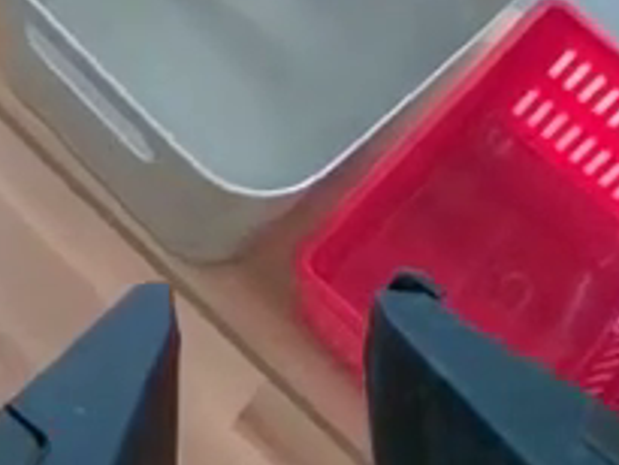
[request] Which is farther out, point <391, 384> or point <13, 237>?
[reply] Point <13, 237>.
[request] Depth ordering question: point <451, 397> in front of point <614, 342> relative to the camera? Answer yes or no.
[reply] Yes.
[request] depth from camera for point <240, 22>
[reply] 0.392 m.
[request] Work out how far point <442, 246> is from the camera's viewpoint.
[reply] 0.375 m.
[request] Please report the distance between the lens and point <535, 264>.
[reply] 0.384 m.
